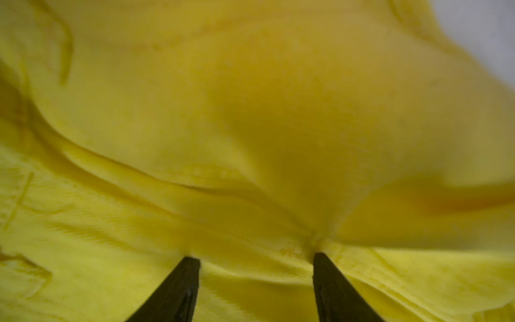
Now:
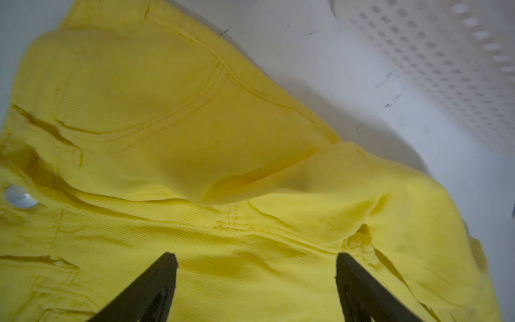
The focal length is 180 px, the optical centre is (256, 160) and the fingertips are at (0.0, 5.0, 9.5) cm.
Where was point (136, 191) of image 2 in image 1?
[175, 165]
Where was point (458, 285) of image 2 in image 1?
out of view
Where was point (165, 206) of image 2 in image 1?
[217, 202]
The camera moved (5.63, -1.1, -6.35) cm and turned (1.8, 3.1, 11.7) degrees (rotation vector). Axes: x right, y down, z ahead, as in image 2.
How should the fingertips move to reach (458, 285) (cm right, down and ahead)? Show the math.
Same point in image 1: out of view, so can't triangulate
Depth ≈ 18.7 cm
Right of the camera ≈ 21.0 cm
Down from the camera ≈ 12.2 cm
From the fingertips = (right, down, depth) − fingertips = (21.0, 12.2, 18.7) − (0.0, 5.0, 9.5) = (21.0, 7.2, 9.2) cm
If I closed now, would that point be between the fingertips? no
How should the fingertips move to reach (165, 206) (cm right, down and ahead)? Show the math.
Same point in image 1: (217, 202)
Lens distortion: small
With the camera's turn undone = (217, 202) rotated by (-1.8, -3.1, -11.7) degrees = (217, 217)
Shift in x = 217 − 165 = 52 px
Pixels from centre = 217 − 256 = -39 px
Depth = (focal length × move right − pixels from centre × move ahead) / shift = (180 × 5.63 − (-39) × (-6.35)) / 52 = (1013.4 − 247.65) / 52 = 765.75 / 52 = 14.7 cm
Right of the camera ≈ -7.5 cm
Down from the camera ≈ 3.5 cm
From the fingertips = (right, down, depth) − fingertips = (-7.5, 3.5, 14.7) − (0.0, 5.0, 9.5) = (-7.5, -1.5, 5.2) cm
If I closed now, would that point be between the fingertips? no
